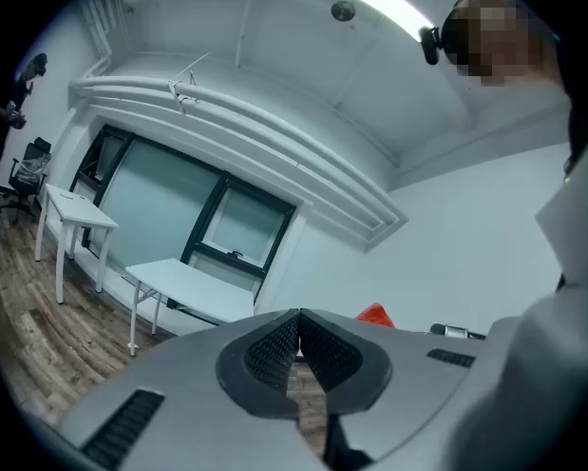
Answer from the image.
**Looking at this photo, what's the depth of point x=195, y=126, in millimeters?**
1125

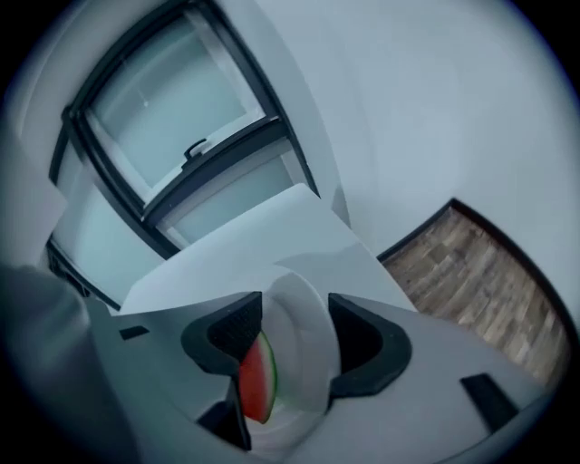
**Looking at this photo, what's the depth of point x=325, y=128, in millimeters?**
276

